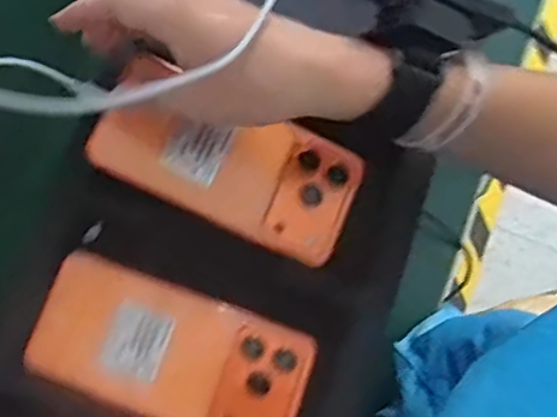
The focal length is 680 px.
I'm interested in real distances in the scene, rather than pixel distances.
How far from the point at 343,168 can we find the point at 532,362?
153 mm

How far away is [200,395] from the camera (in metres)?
0.40

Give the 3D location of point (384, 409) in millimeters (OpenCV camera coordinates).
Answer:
(79, 156, 543)

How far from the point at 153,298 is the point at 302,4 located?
48.9 centimetres

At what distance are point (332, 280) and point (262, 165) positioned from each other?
8.3cm

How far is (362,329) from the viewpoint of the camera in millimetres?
421

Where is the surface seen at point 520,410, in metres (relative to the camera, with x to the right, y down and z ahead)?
(0.116, 0.099, 0.355)

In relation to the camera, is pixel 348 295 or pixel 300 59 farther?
pixel 348 295

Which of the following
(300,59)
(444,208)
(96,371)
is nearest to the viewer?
(300,59)

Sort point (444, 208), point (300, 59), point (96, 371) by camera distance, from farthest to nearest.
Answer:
1. point (444, 208)
2. point (96, 371)
3. point (300, 59)

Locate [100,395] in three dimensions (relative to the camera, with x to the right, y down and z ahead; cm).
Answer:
(-10.5, 11.1, 38.8)

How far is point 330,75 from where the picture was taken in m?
0.35

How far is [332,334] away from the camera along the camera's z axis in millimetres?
418

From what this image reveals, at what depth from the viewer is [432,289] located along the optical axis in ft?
2.33

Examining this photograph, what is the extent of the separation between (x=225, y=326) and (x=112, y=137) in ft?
0.43

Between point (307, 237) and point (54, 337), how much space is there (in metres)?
0.17

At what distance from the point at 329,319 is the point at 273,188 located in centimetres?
8.7

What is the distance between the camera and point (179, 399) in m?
0.40

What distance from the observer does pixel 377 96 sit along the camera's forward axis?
35.0cm

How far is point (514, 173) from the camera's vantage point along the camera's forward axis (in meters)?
0.41

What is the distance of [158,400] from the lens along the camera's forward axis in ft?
1.29

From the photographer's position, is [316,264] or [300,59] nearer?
[300,59]

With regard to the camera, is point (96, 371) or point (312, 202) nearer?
point (96, 371)
